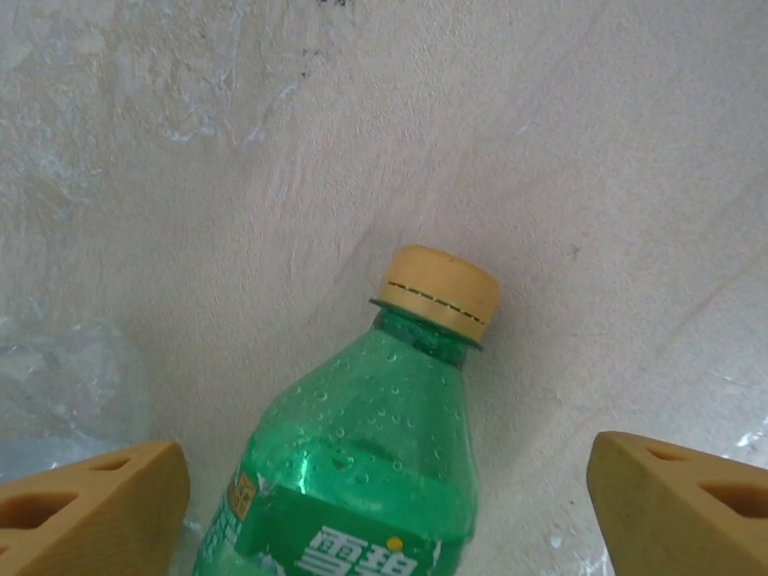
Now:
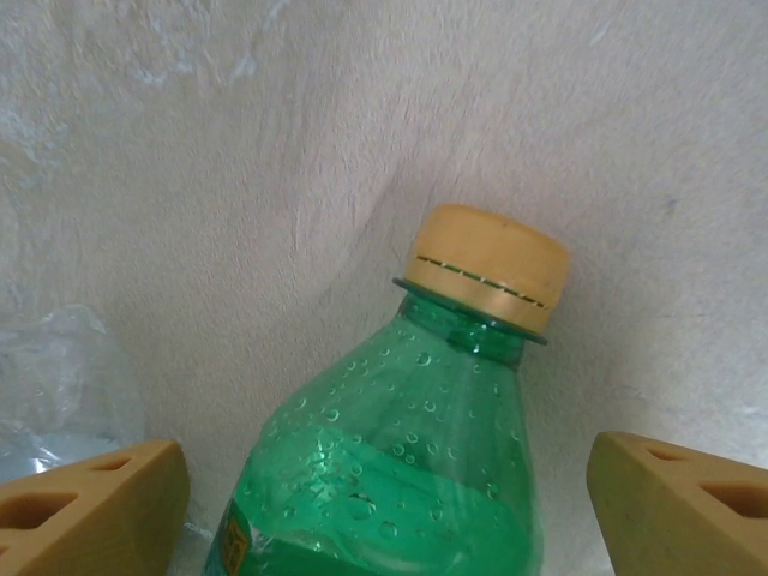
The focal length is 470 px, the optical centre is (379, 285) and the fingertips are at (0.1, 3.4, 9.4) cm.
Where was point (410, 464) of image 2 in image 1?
[380, 430]
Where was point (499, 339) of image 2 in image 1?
[447, 343]
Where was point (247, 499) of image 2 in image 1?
[255, 458]
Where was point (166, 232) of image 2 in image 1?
[180, 260]
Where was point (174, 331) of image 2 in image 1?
[181, 344]
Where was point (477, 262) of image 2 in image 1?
[431, 286]
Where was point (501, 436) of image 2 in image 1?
[446, 414]
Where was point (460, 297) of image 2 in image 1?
[419, 311]
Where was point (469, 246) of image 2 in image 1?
[426, 275]
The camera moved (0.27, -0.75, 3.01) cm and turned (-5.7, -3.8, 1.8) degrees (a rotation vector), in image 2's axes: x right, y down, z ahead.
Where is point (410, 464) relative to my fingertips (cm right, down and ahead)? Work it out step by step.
Match in image 1: (380, 430)
Lens distortion: small
Without the rotation = (380, 430) rotated by (5.7, 3.8, -1.8) degrees = (415, 380)
Shift in y = 380 − 464 = -84 px
Pixels from centre = 380 − 285 = 95 px
Depth = (focal length × move down − pixels from centre × move ahead) ÷ shift = (470 × (-0.75) − 95 × 3.01) ÷ (-84) = (-352.5 − 285.95) ÷ (-84) = -638.45 ÷ (-84) = 7.6 cm
Right of the camera = (x − centre x) × depth ÷ focal length = (410 − 379) × 7.6 ÷ 470 = 0.5 cm
Down from the camera = (y − centre y) × depth ÷ focal length = (464 − 285) × 7.6 ÷ 470 = 2.9 cm
Offset = (right, down, depth) − fingertips = (0.5, 2.9, 7.6) − (0.1, 3.4, 9.4) = (0.4, -0.5, -1.8) cm
Between the fingers? maybe
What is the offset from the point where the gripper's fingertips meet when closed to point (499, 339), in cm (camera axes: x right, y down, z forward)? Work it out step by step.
Match in image 1: (447, 343)
Lens distortion: small
Without the rotation = (447, 343) rotated by (5.7, 3.8, -1.8) degrees = (480, 294)
Shift in y = 294 − 339 = -45 px
Pixels from centre = 294 − 285 = 9 px
Depth = (focal length × move down − pixels from centre × move ahead) ÷ shift = (470 × (-0.75) − 9 × 3.01) ÷ (-45) = (-352.5 − 27.09) ÷ (-45) = -379.59 ÷ (-45) = 8.4 cm
Right of the camera = (x − centre x) × depth ÷ focal length = (499 − 379) × 8.4 ÷ 470 = 2.1 cm
Down from the camera = (y − centre y) × depth ÷ focal length = (339 − 285) × 8.4 ÷ 470 = 1.0 cm
Offset = (right, down, depth) − fingertips = (2.1, 1.0, 8.4) − (0.1, 3.4, 9.4) = (2.0, -2.4, -1.0) cm
Between the fingers? no
